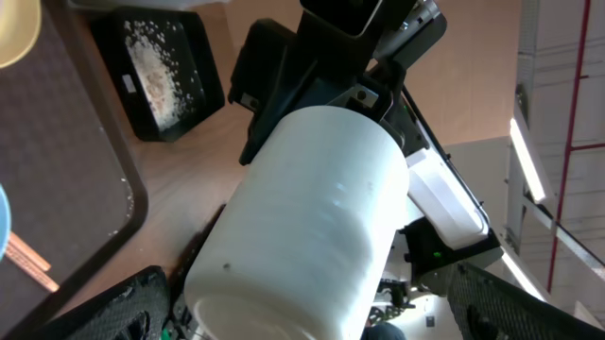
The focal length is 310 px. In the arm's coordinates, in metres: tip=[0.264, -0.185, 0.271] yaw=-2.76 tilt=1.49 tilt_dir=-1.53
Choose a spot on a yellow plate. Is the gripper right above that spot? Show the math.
Yellow plate: pixel (22, 31)
Spot straight below the gripper: left of the picture
Offset right in the picture ≈ -0.034 m (measured parallel to the ground, though from here the point appears right of the landing spot)
Offset up in the picture ≈ 0.242 m
Picture right, in the arm's axes = (cos(yaw), sin(yaw)) = (cos(-2.76), sin(-2.76)) = (-0.928, -0.372)
Picture up, in the arm's axes = (-sin(yaw), cos(yaw)) = (0.372, -0.928)
Move = offset right · picture right + offset up · picture up = -0.034 · (-0.928, -0.372) + 0.242 · (0.372, -0.928) = (0.122, -0.212) m
Target = tip + move = (0.264, -0.185) + (0.122, -0.212) = (0.386, -0.397) m
Length of the move = √(0.122² + (-0.212)²) = 0.245 m
Lined up (within 0.02 m)? 0.245 ≥ 0.02, so no
